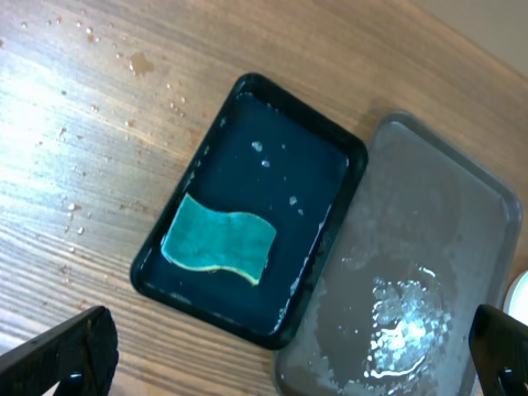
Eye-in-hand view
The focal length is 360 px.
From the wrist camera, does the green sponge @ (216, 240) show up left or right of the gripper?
left
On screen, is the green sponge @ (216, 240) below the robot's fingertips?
no
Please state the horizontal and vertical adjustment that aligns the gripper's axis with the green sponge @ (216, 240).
left 8.3cm, down 13.5cm
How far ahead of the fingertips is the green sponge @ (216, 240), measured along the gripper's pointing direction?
25.2cm
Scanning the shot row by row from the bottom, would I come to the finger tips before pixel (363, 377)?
no
